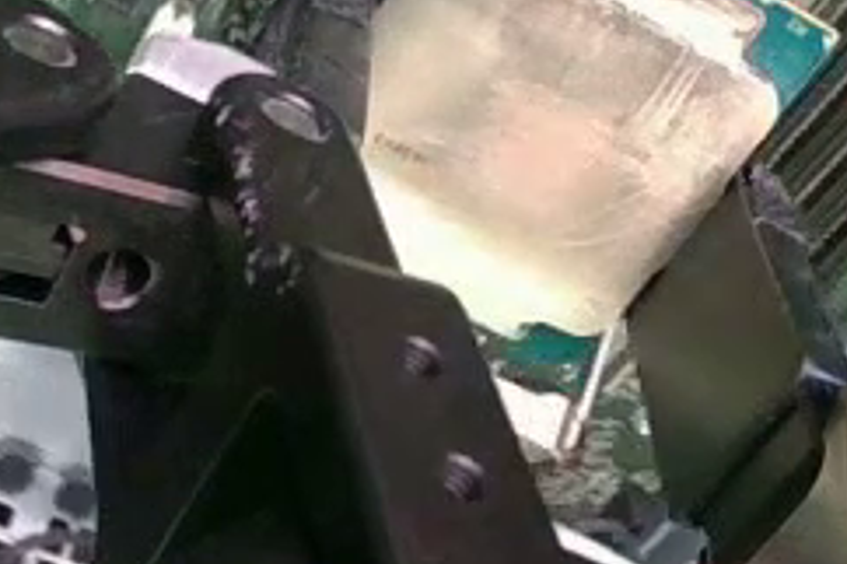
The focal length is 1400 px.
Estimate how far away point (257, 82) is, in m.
0.117
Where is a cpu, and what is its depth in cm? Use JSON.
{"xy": [558, 103], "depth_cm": 14.3}
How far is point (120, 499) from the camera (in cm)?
10.3
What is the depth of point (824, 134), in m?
0.257
